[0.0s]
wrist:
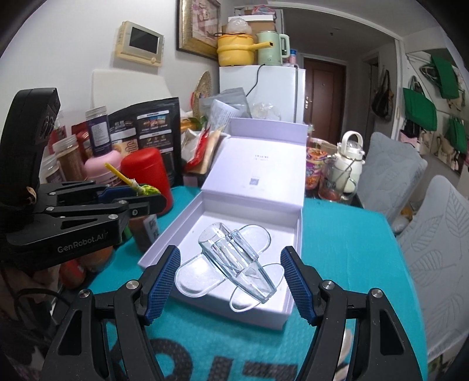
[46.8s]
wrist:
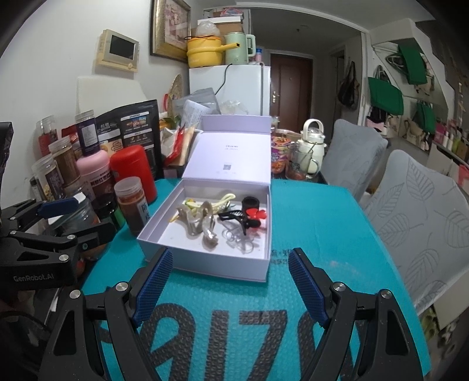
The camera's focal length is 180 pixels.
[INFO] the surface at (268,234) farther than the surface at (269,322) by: 101 millimeters
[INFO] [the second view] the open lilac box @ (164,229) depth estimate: 367 millimeters
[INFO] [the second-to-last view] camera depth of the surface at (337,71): 2455 millimeters
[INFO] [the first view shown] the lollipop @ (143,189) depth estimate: 157 millimeters
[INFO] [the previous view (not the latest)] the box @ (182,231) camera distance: 338 millimeters
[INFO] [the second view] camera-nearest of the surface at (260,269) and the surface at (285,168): the surface at (260,269)
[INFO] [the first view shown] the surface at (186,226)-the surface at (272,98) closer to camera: the surface at (186,226)
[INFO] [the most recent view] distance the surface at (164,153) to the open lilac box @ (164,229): 268 millimeters
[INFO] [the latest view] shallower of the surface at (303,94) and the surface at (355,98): the surface at (355,98)
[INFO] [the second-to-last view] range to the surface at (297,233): 306 millimeters
